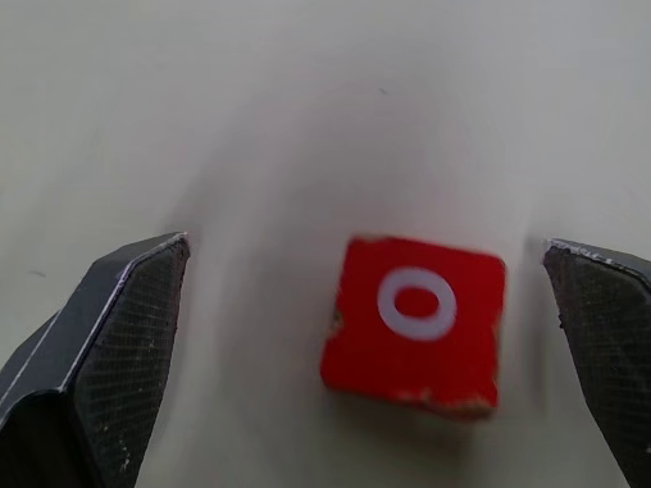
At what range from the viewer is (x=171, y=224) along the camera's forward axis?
0.376ft

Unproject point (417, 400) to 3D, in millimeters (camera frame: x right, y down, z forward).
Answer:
(16, 27, 90)

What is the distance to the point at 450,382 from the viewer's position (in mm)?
91

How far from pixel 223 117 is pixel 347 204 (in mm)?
40

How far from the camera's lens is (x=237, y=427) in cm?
9.6

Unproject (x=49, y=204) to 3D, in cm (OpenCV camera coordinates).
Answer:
(-6.6, -0.9, 11.6)

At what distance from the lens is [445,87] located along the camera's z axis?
0.427 ft

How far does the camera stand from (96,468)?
61 mm

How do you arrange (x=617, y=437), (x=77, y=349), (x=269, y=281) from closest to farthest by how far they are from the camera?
(x=77, y=349) < (x=617, y=437) < (x=269, y=281)

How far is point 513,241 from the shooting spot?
0.366ft

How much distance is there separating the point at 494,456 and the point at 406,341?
0.03 meters

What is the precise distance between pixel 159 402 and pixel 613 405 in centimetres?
7.2

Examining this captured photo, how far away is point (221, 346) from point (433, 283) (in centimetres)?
4.4

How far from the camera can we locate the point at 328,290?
107mm

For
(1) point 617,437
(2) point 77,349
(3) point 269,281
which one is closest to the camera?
(2) point 77,349

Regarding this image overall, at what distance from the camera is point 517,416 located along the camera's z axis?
9.6 cm

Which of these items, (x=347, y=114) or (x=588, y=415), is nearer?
(x=588, y=415)

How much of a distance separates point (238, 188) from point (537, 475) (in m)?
0.08

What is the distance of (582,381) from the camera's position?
0.10 meters

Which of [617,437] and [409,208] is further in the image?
[409,208]

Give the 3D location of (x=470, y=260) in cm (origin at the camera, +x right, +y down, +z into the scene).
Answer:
(2.8, 0.3, 9.9)

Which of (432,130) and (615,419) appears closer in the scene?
(615,419)
